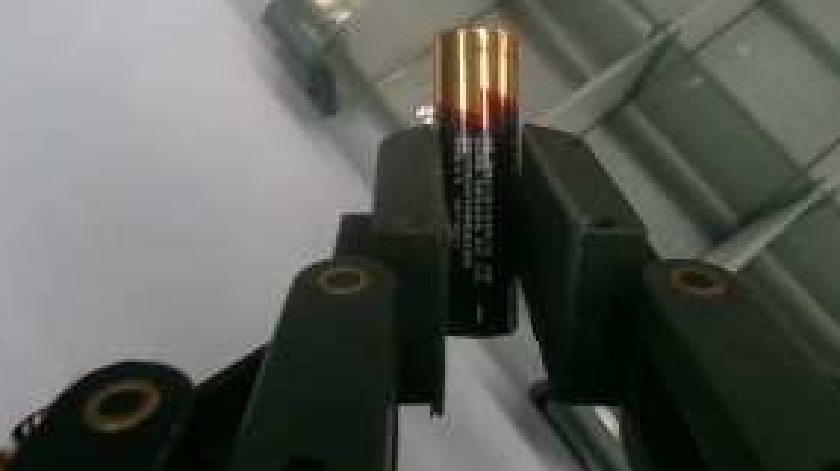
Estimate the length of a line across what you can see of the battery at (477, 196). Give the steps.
Real span ≈ 4.4 cm
Opposite edges: (477, 27), (477, 337)
Span in the image = 337 − 27 = 310 px
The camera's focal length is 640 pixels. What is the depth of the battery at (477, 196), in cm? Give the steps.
Depth = focal length × real span ÷ span in the image = 640 × 4.4 ÷ 310 = 9.1 cm
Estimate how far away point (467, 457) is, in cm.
16.2
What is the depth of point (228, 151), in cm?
19.1
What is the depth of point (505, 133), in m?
0.096
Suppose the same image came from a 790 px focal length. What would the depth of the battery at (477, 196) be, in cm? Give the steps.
Depth = focal length × real span ÷ span in the image = 790 × 4.4 ÷ 310 = 11.2 cm
